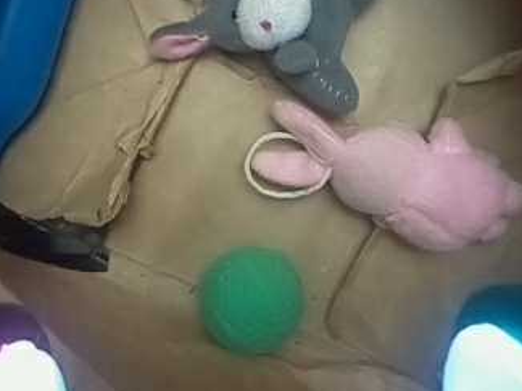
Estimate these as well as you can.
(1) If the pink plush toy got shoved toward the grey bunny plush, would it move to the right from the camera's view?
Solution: no
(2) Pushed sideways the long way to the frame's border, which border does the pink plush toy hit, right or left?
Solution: left
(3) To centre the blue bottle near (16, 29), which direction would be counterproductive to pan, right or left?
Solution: right
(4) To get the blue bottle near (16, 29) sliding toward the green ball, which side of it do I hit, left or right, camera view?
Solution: left
